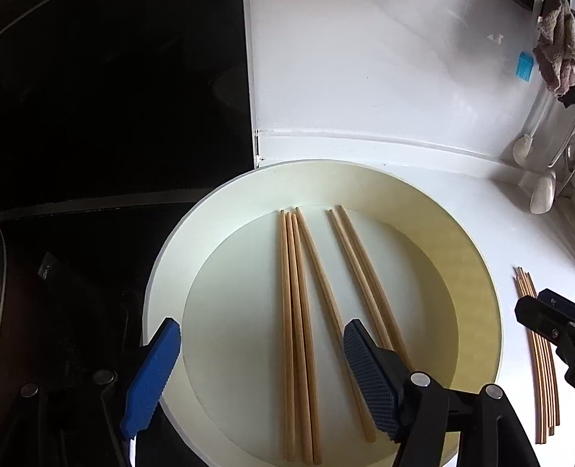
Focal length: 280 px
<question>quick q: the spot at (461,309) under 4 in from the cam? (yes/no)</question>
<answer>No.</answer>
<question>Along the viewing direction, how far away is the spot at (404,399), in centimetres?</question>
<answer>6.4 cm, roughly.</answer>
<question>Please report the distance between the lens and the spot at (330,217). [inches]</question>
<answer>About 11.8 in from the camera.</answer>
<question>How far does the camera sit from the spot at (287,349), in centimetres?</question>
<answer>I'd estimate 21.2 cm.</answer>
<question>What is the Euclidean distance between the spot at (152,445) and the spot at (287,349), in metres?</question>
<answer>Roughly 0.156 m in a straight line.</answer>
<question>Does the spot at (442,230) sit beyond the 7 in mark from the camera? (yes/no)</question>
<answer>Yes.</answer>
